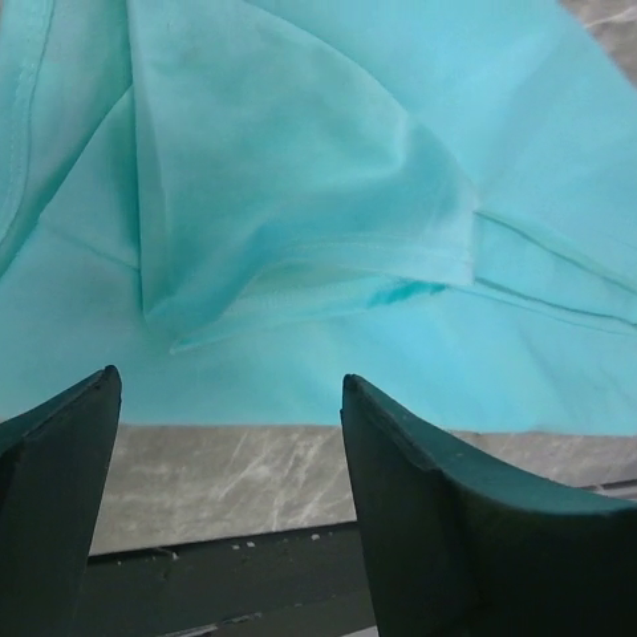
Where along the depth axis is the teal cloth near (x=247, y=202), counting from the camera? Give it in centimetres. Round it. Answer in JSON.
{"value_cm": 22}
